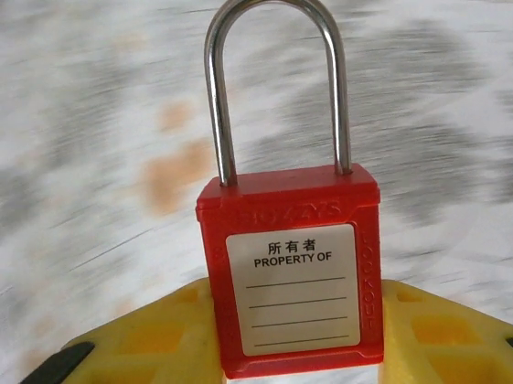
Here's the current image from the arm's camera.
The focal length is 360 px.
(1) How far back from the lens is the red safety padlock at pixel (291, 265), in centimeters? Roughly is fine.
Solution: About 8 cm.
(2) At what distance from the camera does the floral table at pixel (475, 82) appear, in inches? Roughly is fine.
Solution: About 7 in.
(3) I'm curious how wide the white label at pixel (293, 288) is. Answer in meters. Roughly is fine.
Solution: About 0.03 m.
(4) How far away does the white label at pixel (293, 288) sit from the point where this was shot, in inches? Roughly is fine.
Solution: About 3 in.
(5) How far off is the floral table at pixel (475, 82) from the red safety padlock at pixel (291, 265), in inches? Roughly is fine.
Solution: About 6 in.
